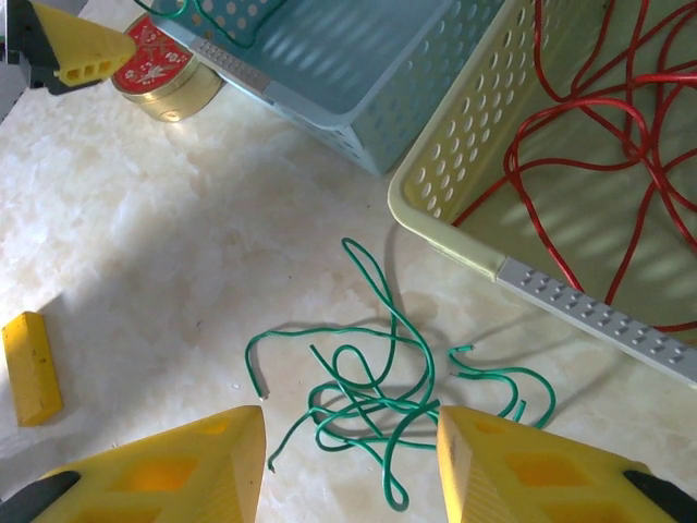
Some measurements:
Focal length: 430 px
Question: If you measured straight from the pale yellow basket at pixel (x=457, y=163) to the desk at pixel (x=164, y=241) with a ruler, what would you get? In millimetres, please. A rough figure will do.
Answer: 241 millimeters

Question: Which is the far one, the pale yellow basket at pixel (x=457, y=163) or the desk at pixel (x=164, y=241)?
Answer: the desk

Question: Estimate the real-world distance between the spot at pixel (x=487, y=302) and the spot at pixel (x=190, y=325). In millimetres, please. A rough figure will do.
Answer: 212 millimeters

Question: For this image, is the camera closer to the spot at pixel (x=181, y=352) or not, when compared with the spot at pixel (x=40, y=150)? Reply YES or NO.
Answer: YES

Question: Which is at a greater distance from the camera, the spot at pixel (x=371, y=97) or the spot at pixel (x=305, y=257)?
Answer: the spot at pixel (x=305, y=257)

